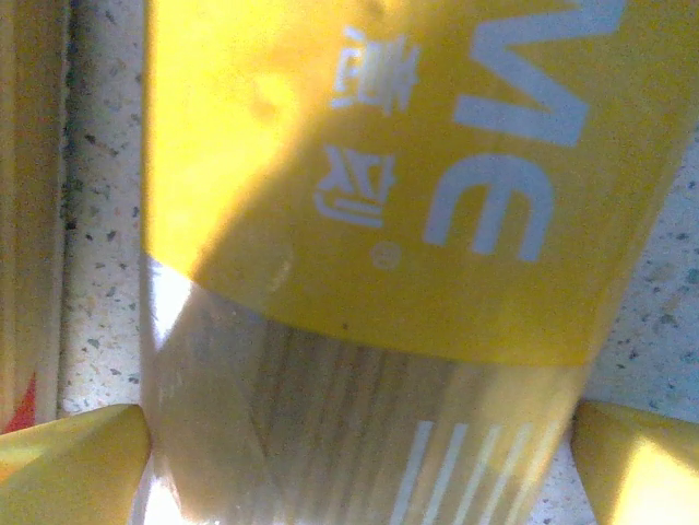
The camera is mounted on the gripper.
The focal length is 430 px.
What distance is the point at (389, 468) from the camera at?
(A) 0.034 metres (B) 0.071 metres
B
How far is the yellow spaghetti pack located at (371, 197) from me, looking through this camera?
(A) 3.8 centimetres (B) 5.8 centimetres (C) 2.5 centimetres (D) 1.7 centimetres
B
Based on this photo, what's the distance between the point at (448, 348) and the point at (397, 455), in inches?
0.8 inches
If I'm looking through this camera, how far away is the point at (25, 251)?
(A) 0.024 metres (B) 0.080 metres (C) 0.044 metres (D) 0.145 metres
B
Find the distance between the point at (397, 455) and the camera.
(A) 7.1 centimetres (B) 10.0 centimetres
A
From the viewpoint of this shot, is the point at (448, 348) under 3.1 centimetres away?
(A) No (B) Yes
A
